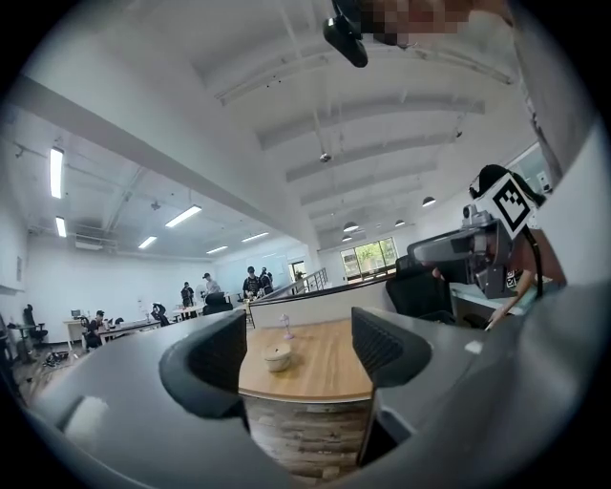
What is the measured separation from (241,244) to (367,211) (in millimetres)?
5996

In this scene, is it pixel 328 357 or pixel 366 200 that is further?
pixel 366 200

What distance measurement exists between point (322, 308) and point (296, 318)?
0.884 ft

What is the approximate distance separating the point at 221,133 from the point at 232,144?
23.1 centimetres

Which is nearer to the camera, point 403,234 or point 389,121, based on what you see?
point 389,121

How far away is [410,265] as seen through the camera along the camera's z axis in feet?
3.23

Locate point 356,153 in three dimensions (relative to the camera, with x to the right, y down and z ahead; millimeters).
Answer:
(1509, -2478, 3494)

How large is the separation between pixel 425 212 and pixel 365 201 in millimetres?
3261

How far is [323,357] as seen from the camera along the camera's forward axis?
0.67 m

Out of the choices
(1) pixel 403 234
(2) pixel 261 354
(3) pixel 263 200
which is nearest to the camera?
(2) pixel 261 354

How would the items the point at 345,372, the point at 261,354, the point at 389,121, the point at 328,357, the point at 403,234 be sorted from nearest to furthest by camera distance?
the point at 345,372 → the point at 328,357 → the point at 261,354 → the point at 389,121 → the point at 403,234

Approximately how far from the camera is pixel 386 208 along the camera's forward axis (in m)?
6.19

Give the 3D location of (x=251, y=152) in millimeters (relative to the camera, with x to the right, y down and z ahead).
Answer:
(-825, -1470, 2057)

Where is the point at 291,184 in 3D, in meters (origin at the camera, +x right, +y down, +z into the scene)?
(-0.323, -1.756, 4.210)

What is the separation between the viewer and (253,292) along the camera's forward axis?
311.8 centimetres

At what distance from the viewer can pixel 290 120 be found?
2153 mm

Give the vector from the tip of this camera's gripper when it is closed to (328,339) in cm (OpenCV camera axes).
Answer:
(17.3, 61.0, 75.5)

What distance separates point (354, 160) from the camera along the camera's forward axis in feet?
11.57

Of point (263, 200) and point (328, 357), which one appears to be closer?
point (328, 357)

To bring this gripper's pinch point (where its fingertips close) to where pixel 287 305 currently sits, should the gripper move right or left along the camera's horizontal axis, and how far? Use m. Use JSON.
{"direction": "left", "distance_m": 0.147}

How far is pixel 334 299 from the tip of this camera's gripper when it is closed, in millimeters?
1232

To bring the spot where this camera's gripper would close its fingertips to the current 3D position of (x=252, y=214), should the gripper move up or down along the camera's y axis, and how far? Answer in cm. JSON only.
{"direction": "up", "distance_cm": 46.2}

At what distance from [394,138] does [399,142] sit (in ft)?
1.02

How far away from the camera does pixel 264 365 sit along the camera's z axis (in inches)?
26.60

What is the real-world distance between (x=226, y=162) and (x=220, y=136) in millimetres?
361

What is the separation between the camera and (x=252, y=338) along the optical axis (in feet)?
3.58

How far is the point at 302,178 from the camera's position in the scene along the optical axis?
383.8 cm
